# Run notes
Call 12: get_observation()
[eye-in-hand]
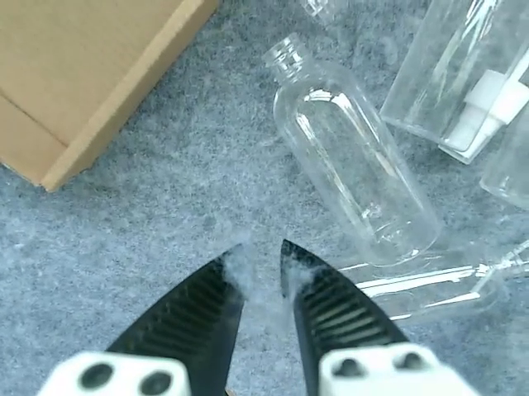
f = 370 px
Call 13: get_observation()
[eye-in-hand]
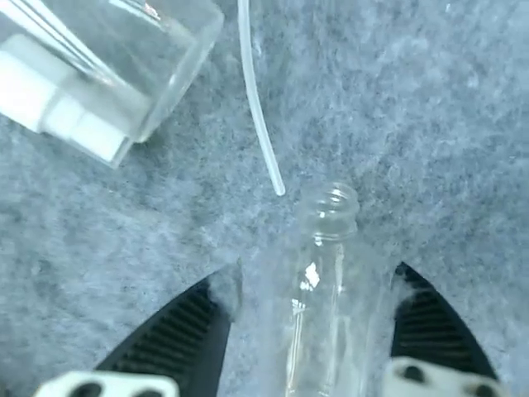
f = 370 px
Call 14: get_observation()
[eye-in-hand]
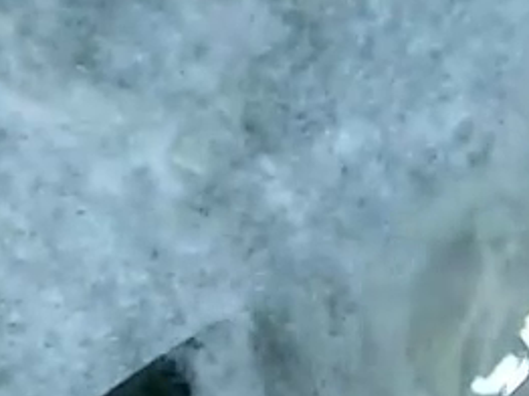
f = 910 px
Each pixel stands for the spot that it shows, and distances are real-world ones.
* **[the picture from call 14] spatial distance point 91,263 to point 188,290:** 13 millimeters.
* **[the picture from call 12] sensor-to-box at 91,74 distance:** 181 millimeters.
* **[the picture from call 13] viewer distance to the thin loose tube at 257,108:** 114 millimeters.
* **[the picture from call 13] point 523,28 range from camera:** 105 millimeters.
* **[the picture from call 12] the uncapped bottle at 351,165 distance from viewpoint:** 196 millimeters.
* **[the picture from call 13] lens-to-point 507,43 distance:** 107 millimeters.
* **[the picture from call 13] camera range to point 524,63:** 110 millimeters.
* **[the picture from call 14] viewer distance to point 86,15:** 102 millimeters.
